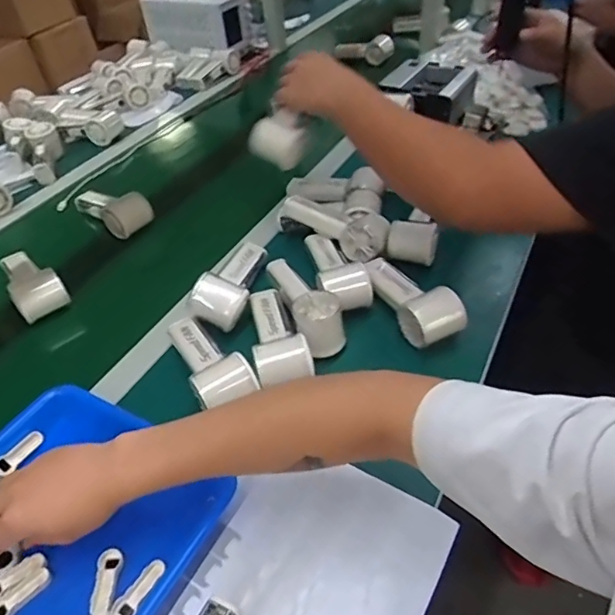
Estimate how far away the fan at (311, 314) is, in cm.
62.3
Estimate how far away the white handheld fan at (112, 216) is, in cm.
83.4
